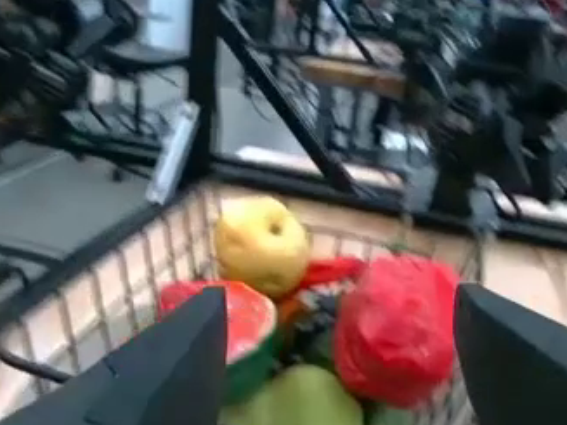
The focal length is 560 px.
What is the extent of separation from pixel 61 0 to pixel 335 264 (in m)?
0.601

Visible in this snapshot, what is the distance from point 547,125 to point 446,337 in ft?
1.207

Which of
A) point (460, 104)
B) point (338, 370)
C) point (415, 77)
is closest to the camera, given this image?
point (338, 370)

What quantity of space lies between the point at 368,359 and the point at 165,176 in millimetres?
524

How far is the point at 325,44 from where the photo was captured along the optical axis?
2.433m

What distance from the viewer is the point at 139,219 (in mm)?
689

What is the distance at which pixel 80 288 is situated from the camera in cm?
54.2

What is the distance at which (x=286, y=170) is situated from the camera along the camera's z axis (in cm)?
85.5

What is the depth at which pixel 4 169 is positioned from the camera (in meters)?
3.344

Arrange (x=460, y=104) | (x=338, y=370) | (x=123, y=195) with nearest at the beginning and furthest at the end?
(x=338, y=370), (x=460, y=104), (x=123, y=195)

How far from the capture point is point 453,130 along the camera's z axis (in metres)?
0.563

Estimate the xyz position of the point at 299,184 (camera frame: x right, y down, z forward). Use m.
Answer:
(0.023, -0.041, 0.812)

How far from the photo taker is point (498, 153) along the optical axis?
540 millimetres

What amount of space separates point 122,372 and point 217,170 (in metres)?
0.777

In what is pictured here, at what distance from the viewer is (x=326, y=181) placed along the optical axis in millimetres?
820

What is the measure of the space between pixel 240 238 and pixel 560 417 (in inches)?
13.62

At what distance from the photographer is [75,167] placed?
11.414 feet

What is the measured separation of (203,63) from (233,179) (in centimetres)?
17.1

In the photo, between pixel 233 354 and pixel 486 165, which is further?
pixel 486 165

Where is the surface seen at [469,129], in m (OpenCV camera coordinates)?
(0.187, -0.084, 0.556)

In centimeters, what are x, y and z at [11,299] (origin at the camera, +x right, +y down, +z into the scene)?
(-23.5, 7.5, 47.7)

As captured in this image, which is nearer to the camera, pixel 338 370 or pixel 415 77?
pixel 338 370

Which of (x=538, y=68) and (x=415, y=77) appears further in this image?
(x=415, y=77)
